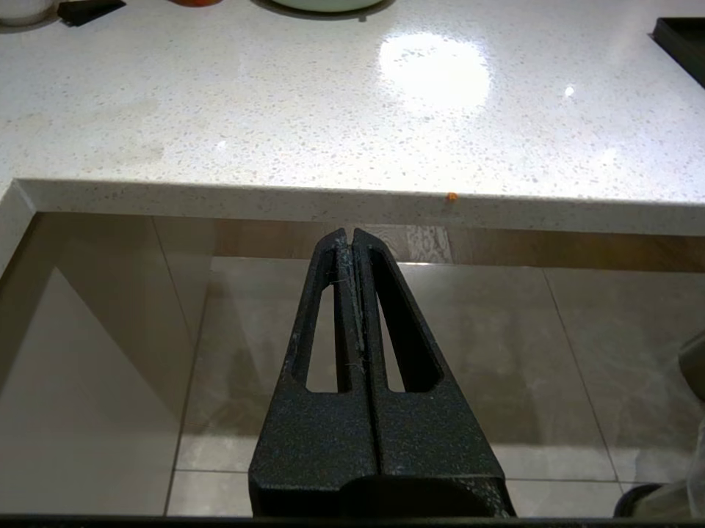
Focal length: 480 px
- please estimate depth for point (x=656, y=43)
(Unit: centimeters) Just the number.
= 58.3
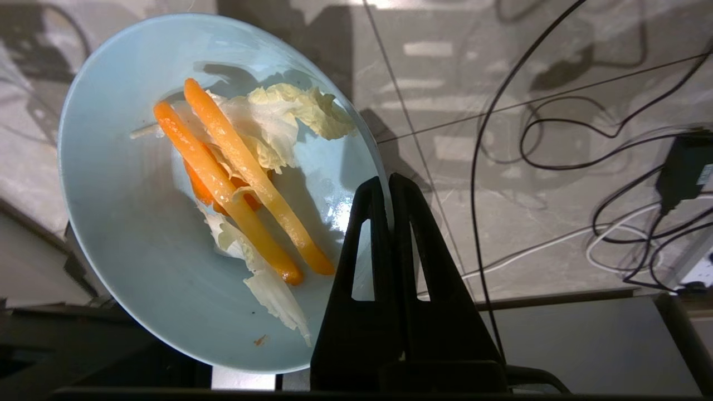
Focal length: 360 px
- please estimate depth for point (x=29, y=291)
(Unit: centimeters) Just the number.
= 95.8
